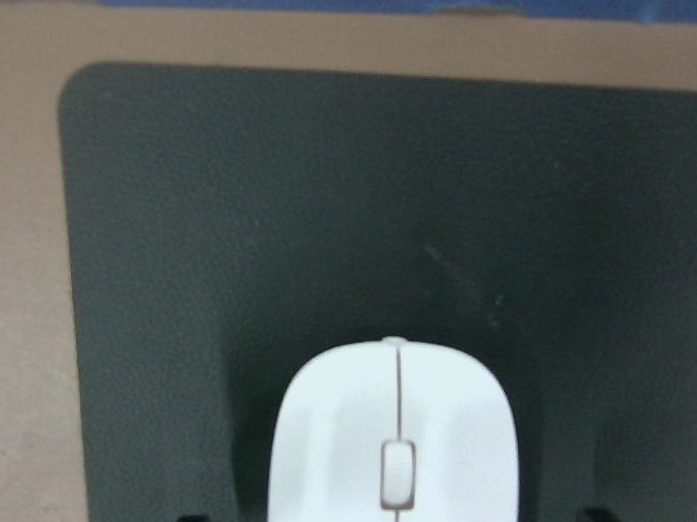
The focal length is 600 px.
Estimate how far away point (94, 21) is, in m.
0.124
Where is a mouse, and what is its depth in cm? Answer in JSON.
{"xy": [392, 476], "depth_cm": 13.2}
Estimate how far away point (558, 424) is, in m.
0.153
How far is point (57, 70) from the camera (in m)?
0.126
